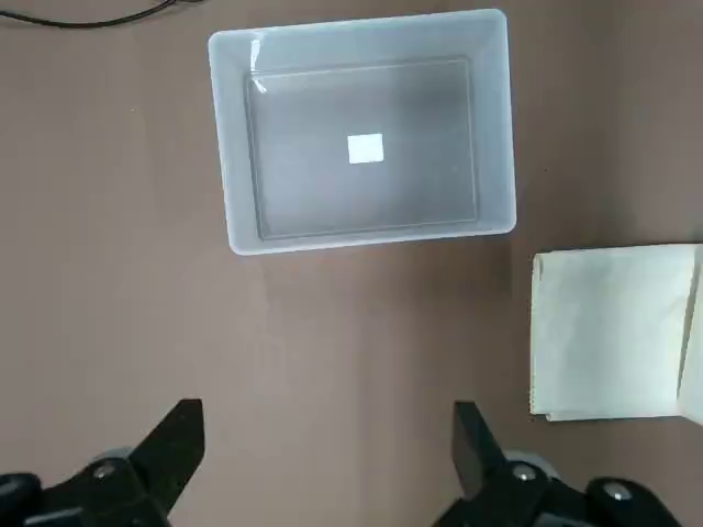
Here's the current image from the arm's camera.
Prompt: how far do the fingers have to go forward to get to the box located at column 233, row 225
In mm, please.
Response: 335 millimetres

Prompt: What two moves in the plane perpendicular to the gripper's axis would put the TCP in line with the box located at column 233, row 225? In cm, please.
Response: left 13.3 centimetres and up 5.8 centimetres

